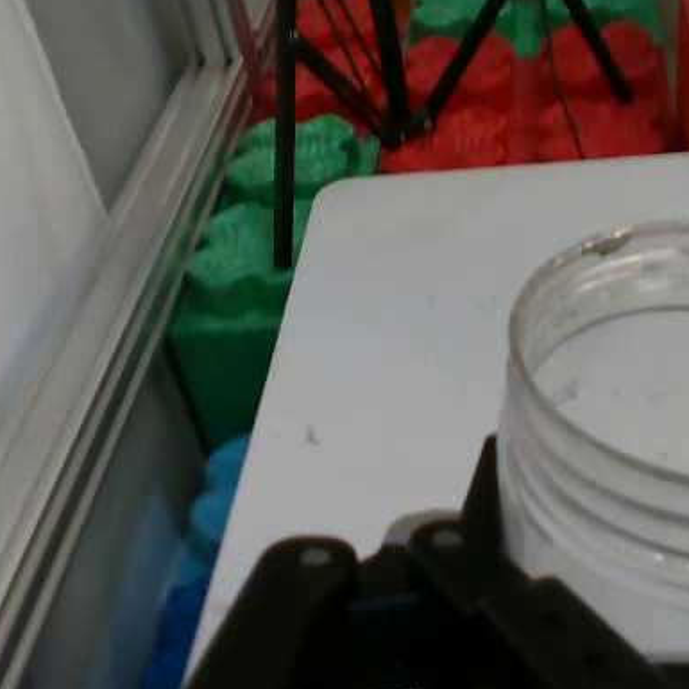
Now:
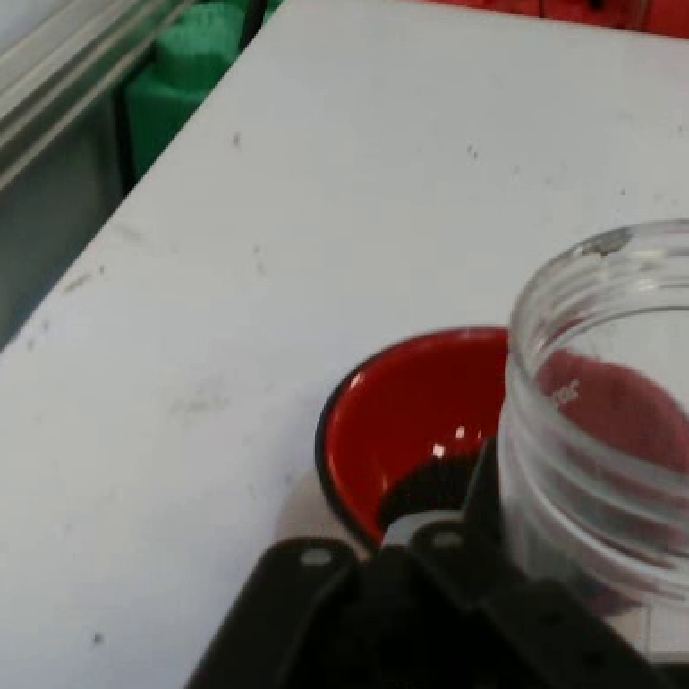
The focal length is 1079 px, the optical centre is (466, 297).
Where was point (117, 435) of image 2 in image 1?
out of view
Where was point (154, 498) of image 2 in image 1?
out of view
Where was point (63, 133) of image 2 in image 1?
[123, 426]
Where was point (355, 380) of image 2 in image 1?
out of view
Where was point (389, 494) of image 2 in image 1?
out of view
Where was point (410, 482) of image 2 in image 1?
out of view
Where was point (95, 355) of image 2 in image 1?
out of view
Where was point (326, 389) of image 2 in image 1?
out of view
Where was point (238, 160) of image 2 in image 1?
[320, 462]
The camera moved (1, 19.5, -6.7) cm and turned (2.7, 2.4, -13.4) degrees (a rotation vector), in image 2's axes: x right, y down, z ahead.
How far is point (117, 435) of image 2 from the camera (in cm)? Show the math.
In image 1: out of view, so can't triangulate
Depth by eye ≈ 50.0 cm
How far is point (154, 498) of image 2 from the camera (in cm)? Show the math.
In image 1: out of view, so can't triangulate
Depth by eye ≈ 47.1 cm
